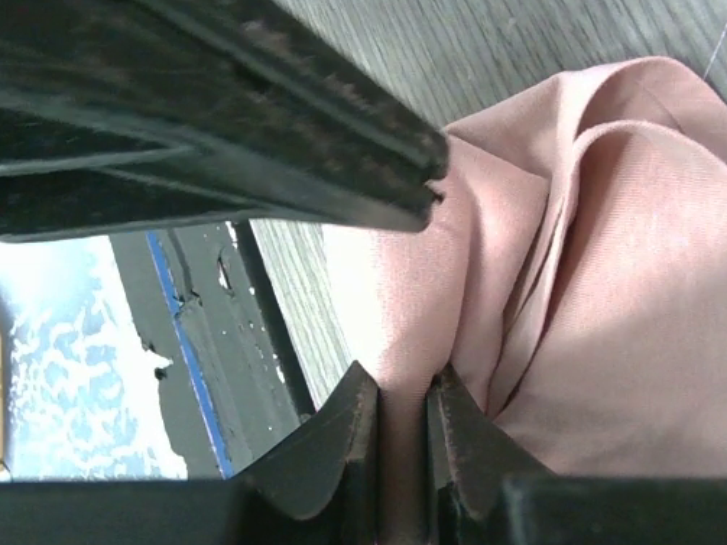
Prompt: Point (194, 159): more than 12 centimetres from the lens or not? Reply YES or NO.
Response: NO

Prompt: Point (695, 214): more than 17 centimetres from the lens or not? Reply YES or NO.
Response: NO

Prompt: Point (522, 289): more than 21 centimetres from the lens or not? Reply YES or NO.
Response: NO

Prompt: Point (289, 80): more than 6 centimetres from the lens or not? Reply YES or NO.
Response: YES

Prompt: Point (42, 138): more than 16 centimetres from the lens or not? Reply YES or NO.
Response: NO

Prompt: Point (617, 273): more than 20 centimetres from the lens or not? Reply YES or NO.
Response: NO

